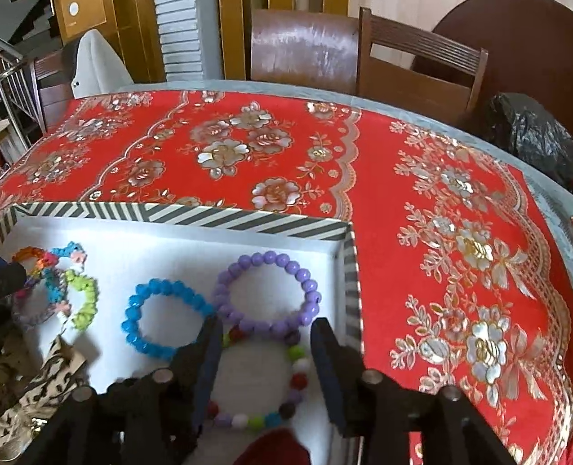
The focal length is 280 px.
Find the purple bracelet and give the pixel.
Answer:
(272, 258)

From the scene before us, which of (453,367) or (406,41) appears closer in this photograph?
(453,367)

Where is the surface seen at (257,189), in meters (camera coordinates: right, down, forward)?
(-0.026, -0.040, 0.249)

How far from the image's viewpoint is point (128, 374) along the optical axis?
132 mm

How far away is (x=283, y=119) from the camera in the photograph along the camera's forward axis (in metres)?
0.34

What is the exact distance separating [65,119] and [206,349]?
1.943ft

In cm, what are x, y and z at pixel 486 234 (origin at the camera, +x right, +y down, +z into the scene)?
(21.0, -0.2, 23.3)

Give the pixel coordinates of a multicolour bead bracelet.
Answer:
(299, 377)

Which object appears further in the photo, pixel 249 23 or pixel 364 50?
pixel 249 23

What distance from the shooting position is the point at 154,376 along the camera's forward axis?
6.9 centimetres

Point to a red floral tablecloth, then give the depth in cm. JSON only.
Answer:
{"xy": [456, 238], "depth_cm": 22.6}

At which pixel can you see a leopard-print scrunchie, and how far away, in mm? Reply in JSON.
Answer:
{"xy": [51, 373], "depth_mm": 97}

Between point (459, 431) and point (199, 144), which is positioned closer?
point (459, 431)

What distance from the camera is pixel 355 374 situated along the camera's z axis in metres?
0.08

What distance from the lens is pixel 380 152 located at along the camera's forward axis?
1.009 ft

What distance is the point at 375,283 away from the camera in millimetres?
191

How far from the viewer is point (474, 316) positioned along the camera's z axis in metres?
0.17

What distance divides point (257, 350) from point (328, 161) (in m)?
0.21

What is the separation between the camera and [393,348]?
159mm

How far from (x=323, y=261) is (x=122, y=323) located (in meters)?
0.14

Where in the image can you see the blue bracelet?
(132, 319)

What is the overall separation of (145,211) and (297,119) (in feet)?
0.80
